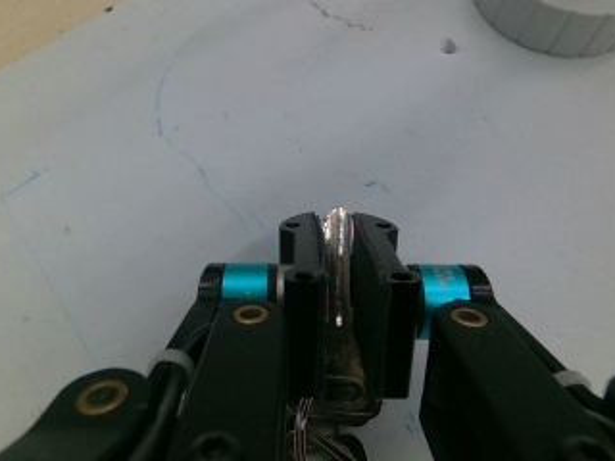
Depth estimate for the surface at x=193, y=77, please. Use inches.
5.4 in
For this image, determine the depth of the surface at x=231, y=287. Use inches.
3.1 in
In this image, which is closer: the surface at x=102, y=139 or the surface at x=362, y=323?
the surface at x=362, y=323
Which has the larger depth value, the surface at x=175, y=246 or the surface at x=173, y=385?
the surface at x=175, y=246
